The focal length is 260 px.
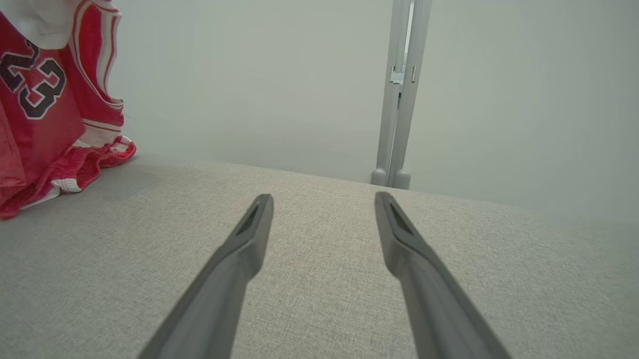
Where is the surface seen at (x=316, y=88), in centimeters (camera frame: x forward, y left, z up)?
(62.1, 0.6, 22.0)

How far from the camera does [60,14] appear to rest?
0.28 metres

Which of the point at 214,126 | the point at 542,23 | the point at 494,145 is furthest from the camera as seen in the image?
the point at 214,126

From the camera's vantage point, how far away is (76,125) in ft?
1.16

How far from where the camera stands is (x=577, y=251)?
0.870 ft

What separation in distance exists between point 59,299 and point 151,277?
0.252 ft

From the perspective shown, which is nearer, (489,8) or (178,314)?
(178,314)

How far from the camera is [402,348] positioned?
178 millimetres

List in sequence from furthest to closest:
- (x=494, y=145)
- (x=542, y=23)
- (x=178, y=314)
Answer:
(x=494, y=145), (x=542, y=23), (x=178, y=314)

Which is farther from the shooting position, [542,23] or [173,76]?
[173,76]

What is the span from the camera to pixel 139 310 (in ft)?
0.67

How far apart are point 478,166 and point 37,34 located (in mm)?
796

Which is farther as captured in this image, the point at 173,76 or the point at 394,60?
the point at 173,76

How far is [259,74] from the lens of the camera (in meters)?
0.63

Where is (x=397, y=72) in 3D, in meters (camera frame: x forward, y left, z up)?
(0.566, -0.172, 0.236)

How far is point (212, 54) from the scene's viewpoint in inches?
25.02

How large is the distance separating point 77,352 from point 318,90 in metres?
0.59

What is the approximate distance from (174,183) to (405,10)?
0.53 m

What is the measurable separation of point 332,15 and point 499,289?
561 millimetres

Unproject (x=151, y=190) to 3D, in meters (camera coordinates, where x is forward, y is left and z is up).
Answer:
(0.370, 0.246, -0.016)

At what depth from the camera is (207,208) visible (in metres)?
0.32

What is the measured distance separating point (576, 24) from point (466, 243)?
47.4cm

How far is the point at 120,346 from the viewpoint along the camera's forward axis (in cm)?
17.7
